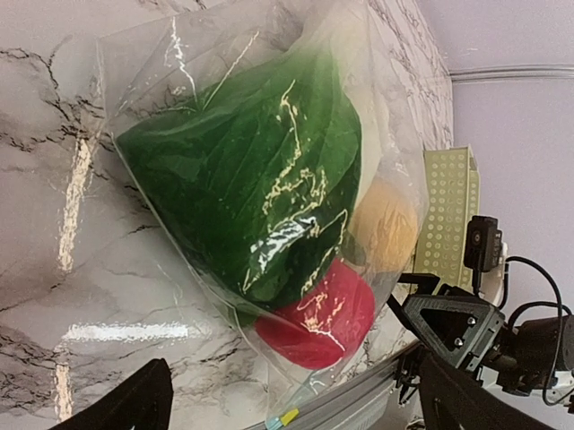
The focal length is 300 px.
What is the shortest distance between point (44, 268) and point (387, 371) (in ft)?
1.556

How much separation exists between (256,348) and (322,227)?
109mm

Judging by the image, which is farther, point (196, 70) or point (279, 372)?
point (279, 372)

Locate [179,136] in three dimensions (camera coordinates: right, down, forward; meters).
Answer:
(-0.045, -0.034, 0.112)

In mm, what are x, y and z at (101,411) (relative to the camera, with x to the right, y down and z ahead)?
(-49, 49, 56)

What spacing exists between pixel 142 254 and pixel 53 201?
0.175 ft

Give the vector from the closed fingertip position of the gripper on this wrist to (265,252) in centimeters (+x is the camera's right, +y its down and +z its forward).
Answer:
(-1.2, -4.0, 3.2)

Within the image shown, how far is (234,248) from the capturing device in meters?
0.120

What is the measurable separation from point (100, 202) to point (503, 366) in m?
0.379

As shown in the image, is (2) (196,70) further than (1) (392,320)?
No

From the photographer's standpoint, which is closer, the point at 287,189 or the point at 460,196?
the point at 287,189

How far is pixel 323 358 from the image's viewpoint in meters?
0.157

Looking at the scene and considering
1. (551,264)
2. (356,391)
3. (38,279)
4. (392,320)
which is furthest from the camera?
(551,264)

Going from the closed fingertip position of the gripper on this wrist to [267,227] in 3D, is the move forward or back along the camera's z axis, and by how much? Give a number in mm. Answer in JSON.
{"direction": "forward", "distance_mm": 32}

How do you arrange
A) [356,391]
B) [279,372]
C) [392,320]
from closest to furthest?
[279,372] < [356,391] < [392,320]

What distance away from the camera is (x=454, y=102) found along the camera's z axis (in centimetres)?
77.7

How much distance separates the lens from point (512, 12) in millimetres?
454

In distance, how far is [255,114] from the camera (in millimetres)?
126

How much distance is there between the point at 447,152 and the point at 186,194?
470 mm

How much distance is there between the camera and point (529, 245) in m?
0.598

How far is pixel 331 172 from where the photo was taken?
0.144m

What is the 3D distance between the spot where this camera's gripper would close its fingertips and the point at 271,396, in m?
0.160

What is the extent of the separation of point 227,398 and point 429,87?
618mm

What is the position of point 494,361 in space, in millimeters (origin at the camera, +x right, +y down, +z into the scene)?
(213, 148, 247)

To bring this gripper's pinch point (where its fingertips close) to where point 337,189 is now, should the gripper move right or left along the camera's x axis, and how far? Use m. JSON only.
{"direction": "right", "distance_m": 0.021}

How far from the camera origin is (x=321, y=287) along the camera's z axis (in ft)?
0.498

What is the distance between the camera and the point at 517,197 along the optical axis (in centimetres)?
63.6
